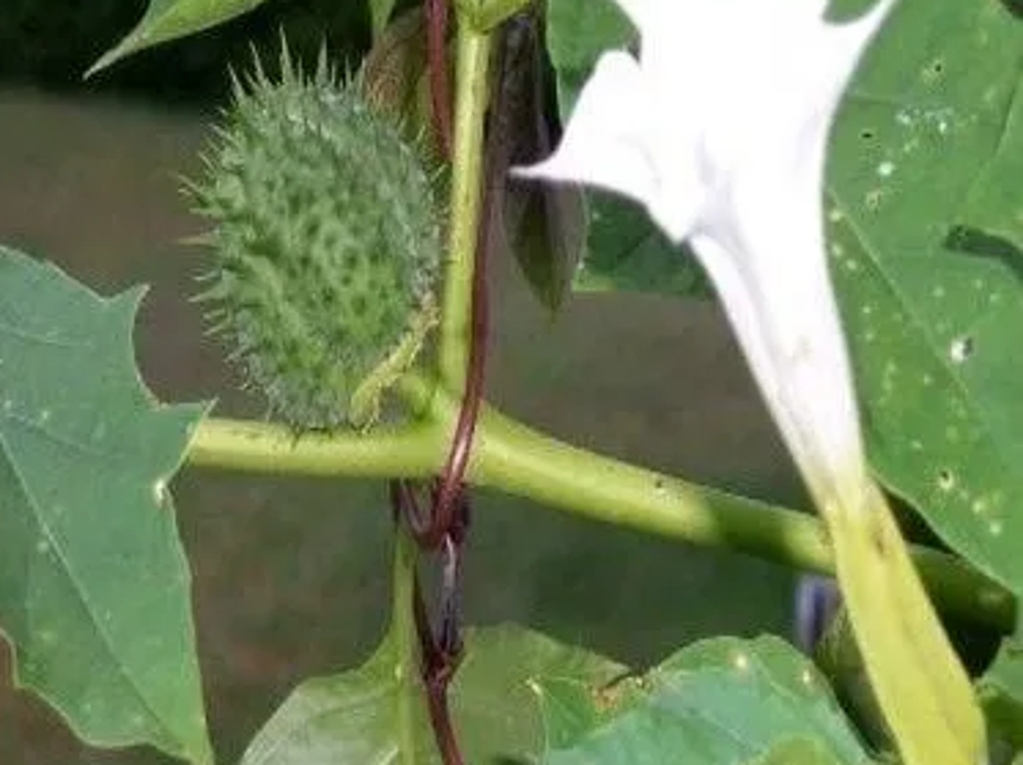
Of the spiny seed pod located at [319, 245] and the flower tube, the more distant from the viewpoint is the spiny seed pod.
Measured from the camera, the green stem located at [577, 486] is 41.8 cm away.
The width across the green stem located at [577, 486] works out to 0.6 cm.
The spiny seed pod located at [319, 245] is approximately 2.4 cm in width.
